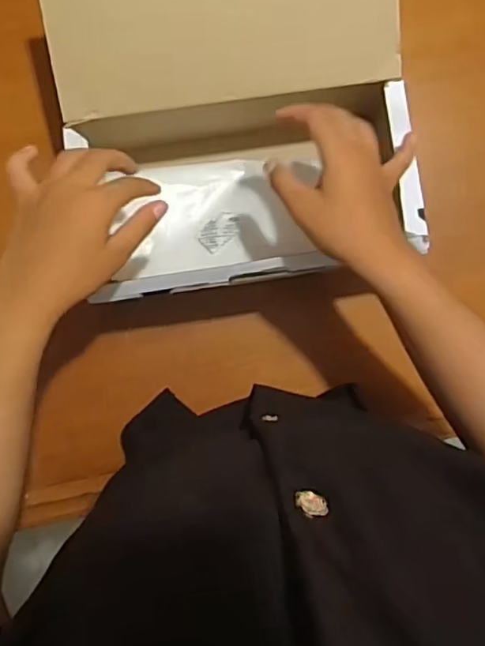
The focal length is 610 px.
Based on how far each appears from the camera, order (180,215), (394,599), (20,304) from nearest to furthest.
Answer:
(394,599)
(20,304)
(180,215)

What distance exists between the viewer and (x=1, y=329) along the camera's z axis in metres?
0.377

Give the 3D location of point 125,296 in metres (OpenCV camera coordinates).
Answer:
(-0.093, -0.021, 0.475)

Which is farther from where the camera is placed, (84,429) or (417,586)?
(84,429)

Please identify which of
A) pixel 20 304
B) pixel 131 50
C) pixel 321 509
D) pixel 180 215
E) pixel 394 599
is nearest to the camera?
pixel 394 599

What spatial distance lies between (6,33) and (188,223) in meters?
0.259

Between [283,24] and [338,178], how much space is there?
0.516 feet

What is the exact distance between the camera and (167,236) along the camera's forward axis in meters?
0.543

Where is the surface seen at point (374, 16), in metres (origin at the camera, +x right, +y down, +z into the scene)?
(0.104, -0.242, 0.466)

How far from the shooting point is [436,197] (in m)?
0.637

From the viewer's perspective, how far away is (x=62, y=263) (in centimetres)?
38.5

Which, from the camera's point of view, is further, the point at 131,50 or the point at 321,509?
the point at 131,50

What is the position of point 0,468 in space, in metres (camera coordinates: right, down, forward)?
(-0.149, 0.089, 0.375)

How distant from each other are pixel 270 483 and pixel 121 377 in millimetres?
313

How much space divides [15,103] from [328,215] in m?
0.345

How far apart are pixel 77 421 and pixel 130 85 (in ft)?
1.006

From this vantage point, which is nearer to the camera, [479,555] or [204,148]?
[479,555]

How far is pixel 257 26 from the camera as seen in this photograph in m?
0.472

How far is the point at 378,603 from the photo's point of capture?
0.236 m

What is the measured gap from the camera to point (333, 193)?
411 millimetres

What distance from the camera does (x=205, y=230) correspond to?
542mm

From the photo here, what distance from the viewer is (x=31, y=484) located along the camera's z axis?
57.4 cm

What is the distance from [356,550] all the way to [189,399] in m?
0.337
